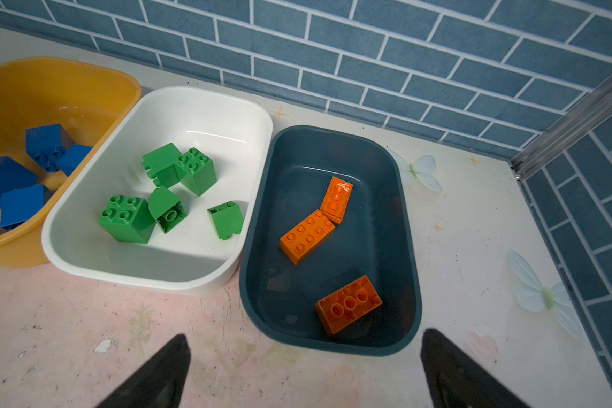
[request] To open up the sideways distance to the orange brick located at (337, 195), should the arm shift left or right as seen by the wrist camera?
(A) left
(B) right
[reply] A
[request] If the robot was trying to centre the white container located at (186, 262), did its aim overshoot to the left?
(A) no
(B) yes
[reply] A
